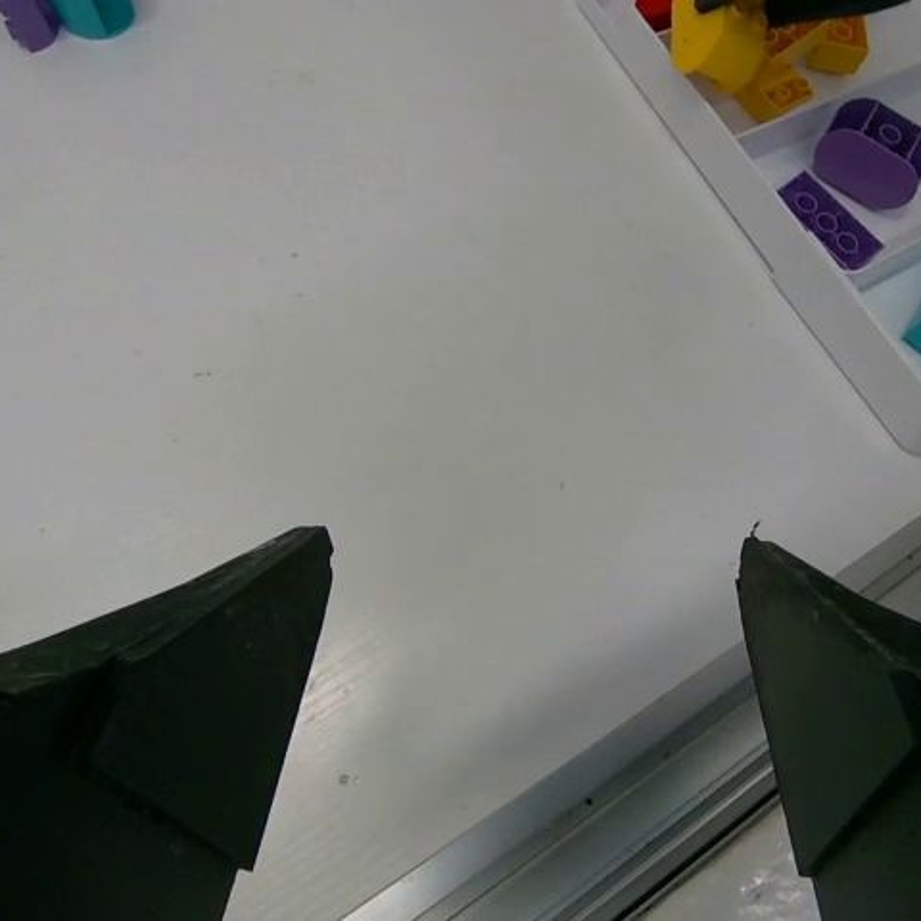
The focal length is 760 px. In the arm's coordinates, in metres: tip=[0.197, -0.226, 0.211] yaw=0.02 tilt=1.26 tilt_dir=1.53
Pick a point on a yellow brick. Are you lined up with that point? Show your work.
Yellow brick: at (720, 43)
Spot straight below the gripper: (453, 664)
Error right in the image ~ 0.110 m
Error up in the image ~ 0.302 m
Image right, in the arm's axes = (cos(yaw), sin(yaw)) = (cos(0.02), sin(0.02)) = (1.000, 0.020)
Image up, in the arm's axes = (-sin(yaw), cos(yaw)) = (-0.020, 1.000)
Move = error right * image right + error up * image up = 0.110 * (1.000, 0.020) + 0.302 * (-0.020, 1.000) = (0.104, 0.304) m
New position = tip + move = (0.197, -0.226) + (0.104, 0.304) = (0.301, 0.078) m
Distance to move = sqrt(0.104**2 + 0.304**2) = 0.321 m
Lined up (within 0.02 m)? 0.321 >= 0.02, so no
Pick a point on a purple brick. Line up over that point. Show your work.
Purple brick: at (37, 33)
Spot straight below the gripper: (453, 664)
Error right in the image ~ -0.234 m
Error up in the image ~ 0.305 m
Image right, in the arm's axes = (cos(yaw), sin(yaw)) = (cos(0.02), sin(0.02)) = (1.000, 0.020)
Image up, in the arm's axes = (-sin(yaw), cos(yaw)) = (-0.020, 1.000)
Move = error right * image right + error up * image up = -0.234 * (1.000, 0.020) + 0.305 * (-0.020, 1.000) = (-0.240, 0.300) m
New position = tip + move = (0.197, -0.226) + (-0.240, 0.300) = (-0.043, 0.074) m
Distance to move = sqrt((-0.240)**2 + 0.300**2) = 0.384 m
Lined up already (within 0.02 m)? 0.384 >= 0.02, so no
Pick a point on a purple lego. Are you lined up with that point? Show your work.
Purple lego: at (873, 154)
Spot straight below the gripper: (453, 664)
Error right in the image ~ 0.213 m
Error up in the image ~ 0.280 m
Image right, in the arm's axes = (cos(yaw), sin(yaw)) = (cos(0.02), sin(0.02)) = (1.000, 0.020)
Image up, in the arm's axes = (-sin(yaw), cos(yaw)) = (-0.020, 1.000)
Move = error right * image right + error up * image up = 0.213 * (1.000, 0.020) + 0.280 * (-0.020, 1.000) = (0.207, 0.284) m
New position = tip + move = (0.197, -0.226) + (0.207, 0.284) = (0.404, 0.058) m
Distance to move = sqrt(0.207**2 + 0.284**2) = 0.351 m
Lined up (within 0.02 m)? 0.351 >= 0.02, so no
